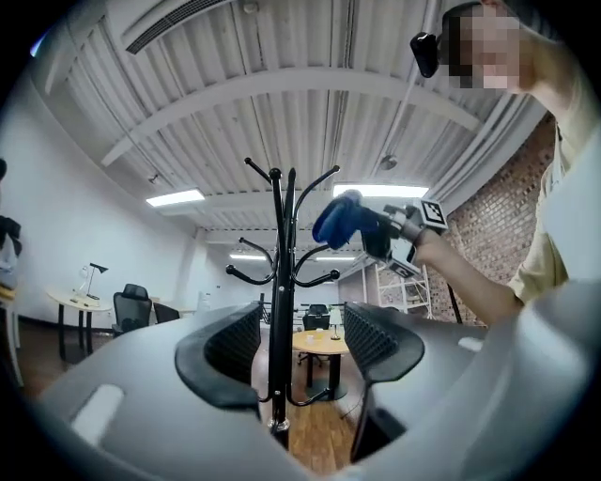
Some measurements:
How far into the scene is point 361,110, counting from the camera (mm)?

Somewhere near 1085 millimeters.

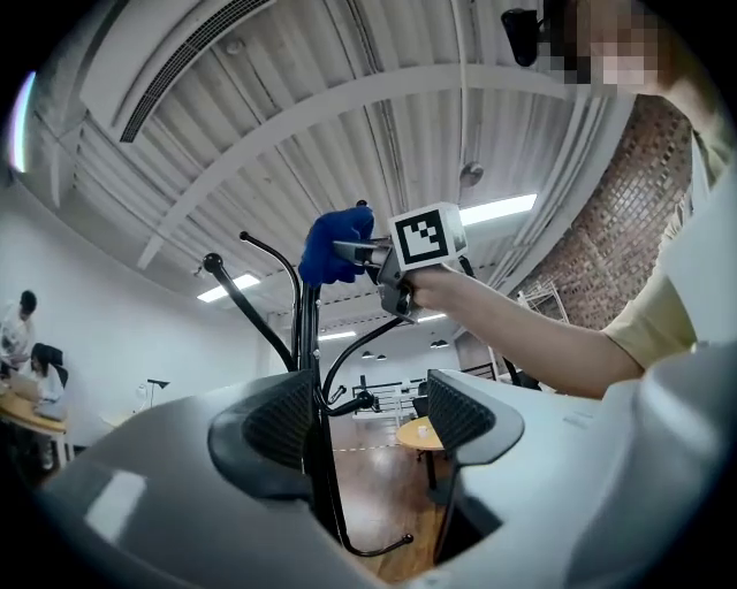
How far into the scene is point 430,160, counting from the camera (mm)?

Somewhere near 1305 millimeters.

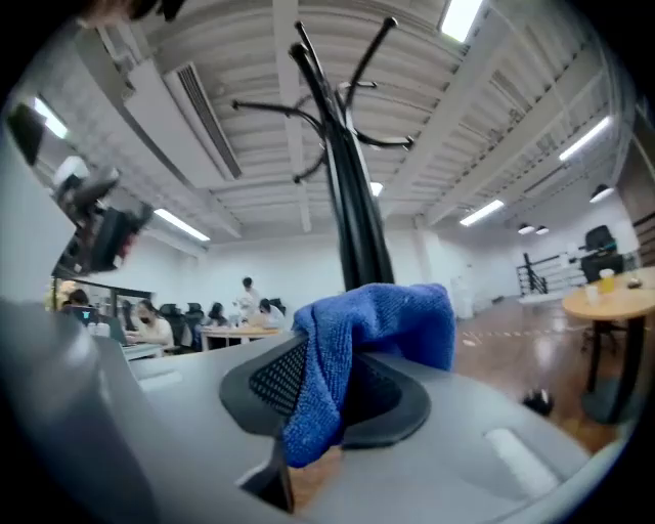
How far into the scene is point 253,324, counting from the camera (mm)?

Somewhere near 2174 millimeters.

